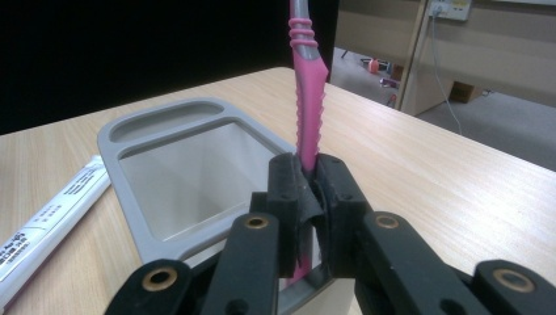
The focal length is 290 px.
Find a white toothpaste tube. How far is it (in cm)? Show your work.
Pixel: (45, 217)
Opposite edges: (31, 219), (60, 243)
Span in the image = √((60 - 31)² + (243 - 219)²) = 38 px
True span ≈ 3.0 cm
Depth = focal length · true span / span in the image = 290 · 3.0 / 38 = 22.9 cm
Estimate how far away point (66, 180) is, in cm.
29.8
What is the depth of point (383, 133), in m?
0.374
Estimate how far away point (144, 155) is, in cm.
15.0
